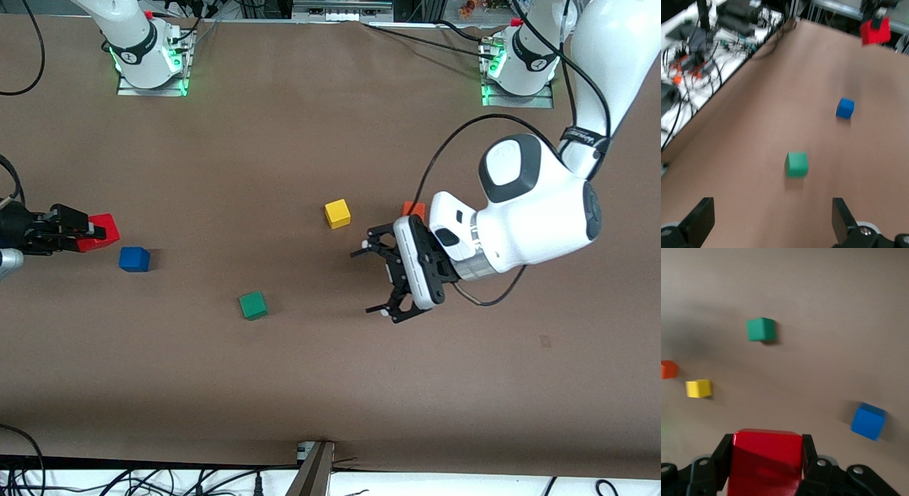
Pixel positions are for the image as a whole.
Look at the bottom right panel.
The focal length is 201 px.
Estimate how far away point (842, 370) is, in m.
0.43
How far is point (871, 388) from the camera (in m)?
0.40
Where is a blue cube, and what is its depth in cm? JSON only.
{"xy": [869, 421], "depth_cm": 36.5}
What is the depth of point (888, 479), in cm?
40.6
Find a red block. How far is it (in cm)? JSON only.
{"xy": [766, 462], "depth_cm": 14.2}
